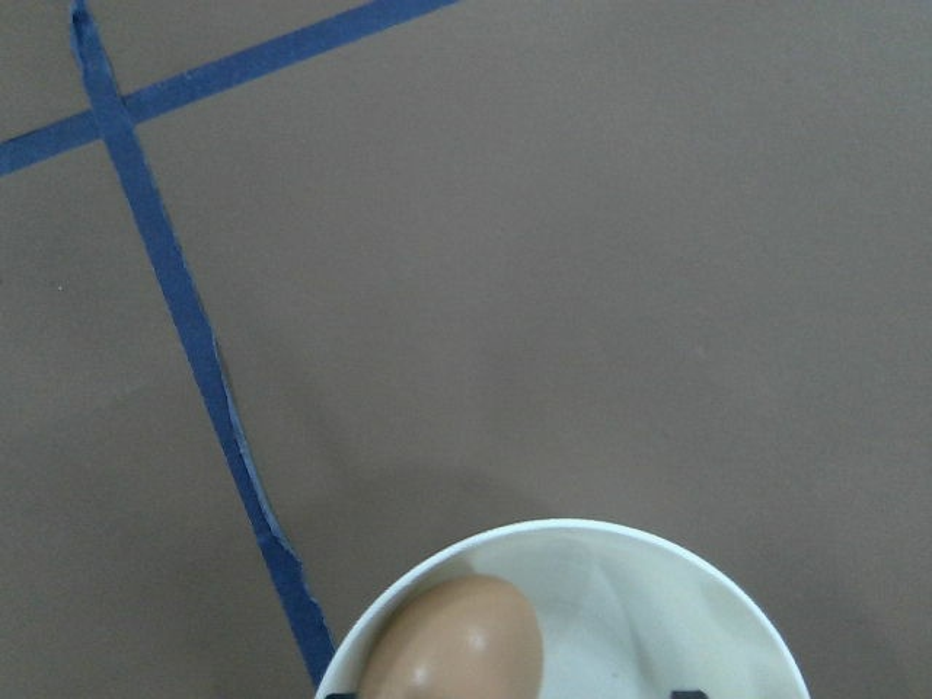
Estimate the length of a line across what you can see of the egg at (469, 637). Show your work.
Physical size ≈ 4.3 cm
Endpoints: (380, 637), (540, 637)
Size in pixels = 540 − 380 = 160 px
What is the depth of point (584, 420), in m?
0.208
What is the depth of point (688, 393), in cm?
21.0
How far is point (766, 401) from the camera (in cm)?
21.1
